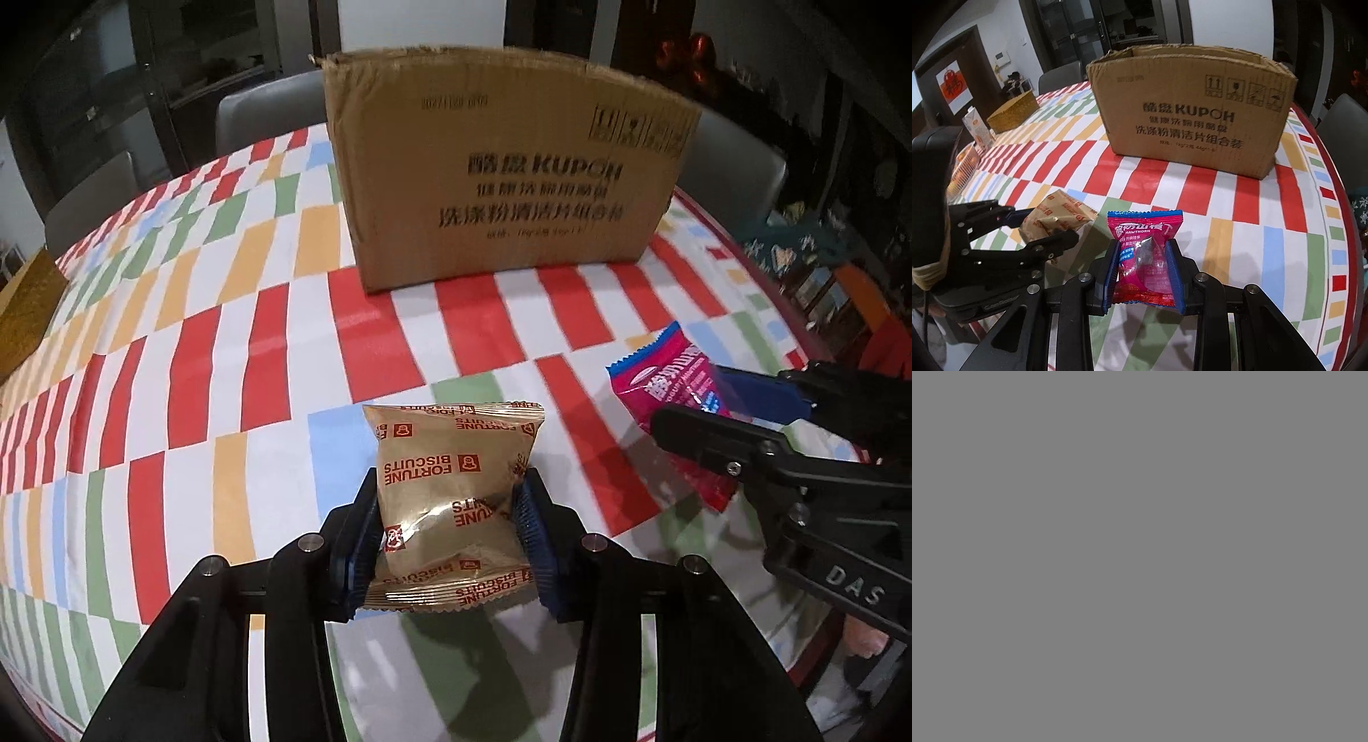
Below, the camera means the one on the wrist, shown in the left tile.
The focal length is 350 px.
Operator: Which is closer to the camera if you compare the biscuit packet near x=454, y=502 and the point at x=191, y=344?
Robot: The biscuit packet near x=454, y=502
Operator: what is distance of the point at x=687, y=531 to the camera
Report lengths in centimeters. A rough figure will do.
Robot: 15 cm
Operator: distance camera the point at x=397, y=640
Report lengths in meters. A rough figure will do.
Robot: 0.13 m
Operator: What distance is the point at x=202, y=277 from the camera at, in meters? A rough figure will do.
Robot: 0.24 m
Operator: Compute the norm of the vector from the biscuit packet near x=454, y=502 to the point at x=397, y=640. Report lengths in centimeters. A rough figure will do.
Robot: 10 cm
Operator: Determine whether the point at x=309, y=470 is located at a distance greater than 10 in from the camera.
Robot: No
